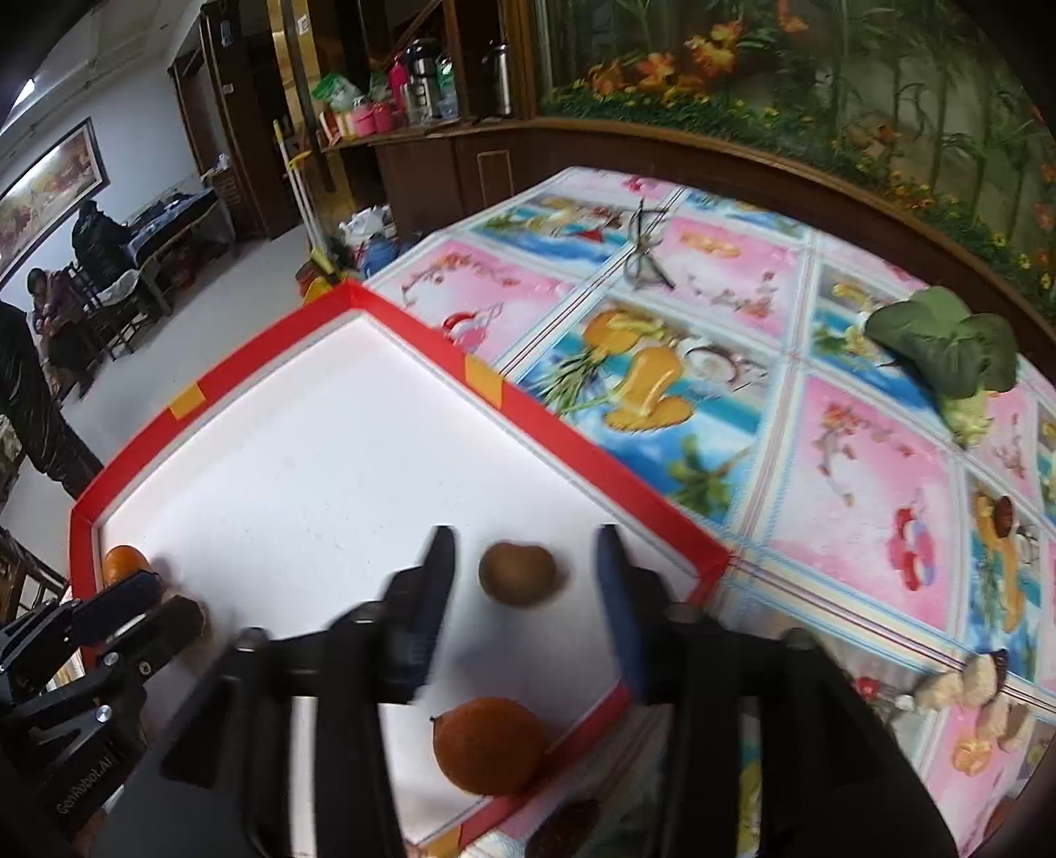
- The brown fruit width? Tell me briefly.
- 3.1 centimeters, roughly.
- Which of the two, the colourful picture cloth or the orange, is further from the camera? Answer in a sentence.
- The colourful picture cloth is further away.
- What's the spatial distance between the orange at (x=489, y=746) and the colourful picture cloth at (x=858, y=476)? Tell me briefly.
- Estimated: 19.8 centimeters.
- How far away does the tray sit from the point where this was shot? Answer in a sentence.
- I'd say 14.9 centimeters.
